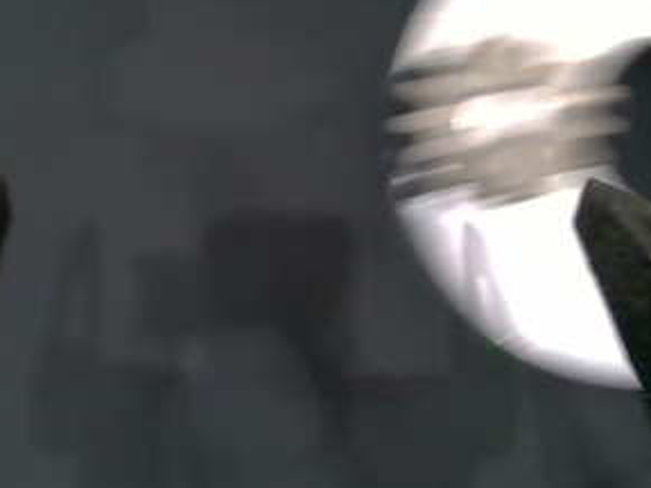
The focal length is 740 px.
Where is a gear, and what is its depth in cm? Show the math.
Pixel: (500, 127)
Edges: (408, 107), (609, 134)
Apparent size = √((609 − 408)² + (134 − 107)²) = 203 px
Real size ≈ 5.6 cm
Depth = focal length × real size ÷ apparent size = 740 × 5.6 ÷ 203 = 20.4 cm
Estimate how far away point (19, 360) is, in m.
0.20
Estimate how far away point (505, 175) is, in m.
0.20
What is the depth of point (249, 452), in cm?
20.0
